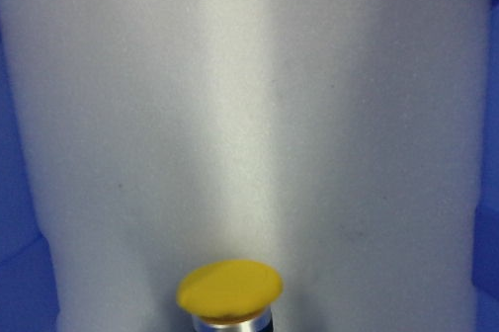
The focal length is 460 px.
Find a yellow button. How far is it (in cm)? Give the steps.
Location: (228, 287)
Edges: (177, 292), (282, 292)
Span in the image = 282 - 177 = 105 px
Physical span ≈ 3.9 cm
Distance = focal length × physical span / span in the image = 460 × 3.9 / 105 = 17.1 cm
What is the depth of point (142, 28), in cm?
16.4
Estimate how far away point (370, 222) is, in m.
0.182
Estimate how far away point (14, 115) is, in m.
0.168
